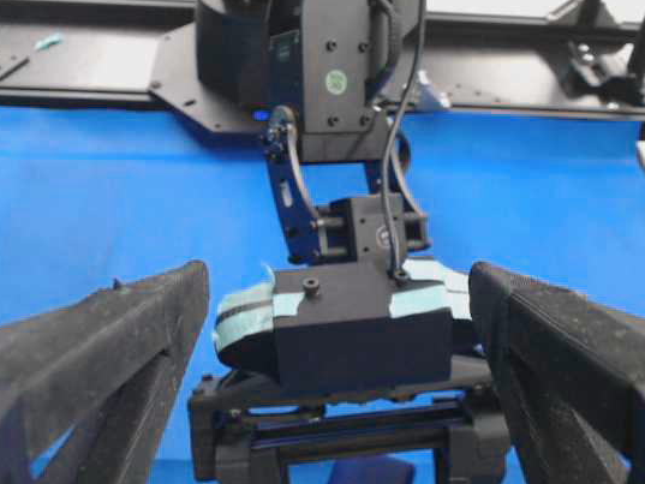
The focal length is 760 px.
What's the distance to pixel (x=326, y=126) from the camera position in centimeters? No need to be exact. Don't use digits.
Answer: thirty centimetres
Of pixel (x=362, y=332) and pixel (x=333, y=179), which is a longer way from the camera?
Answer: pixel (x=333, y=179)
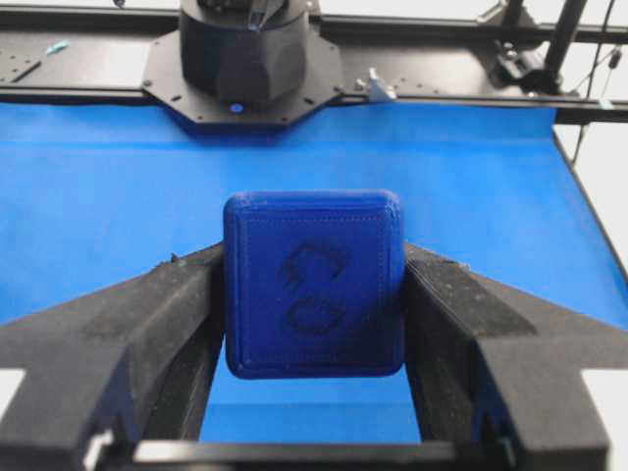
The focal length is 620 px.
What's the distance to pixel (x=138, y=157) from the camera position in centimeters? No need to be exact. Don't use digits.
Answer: fifty-six centimetres
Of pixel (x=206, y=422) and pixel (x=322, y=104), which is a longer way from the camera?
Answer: pixel (x=322, y=104)
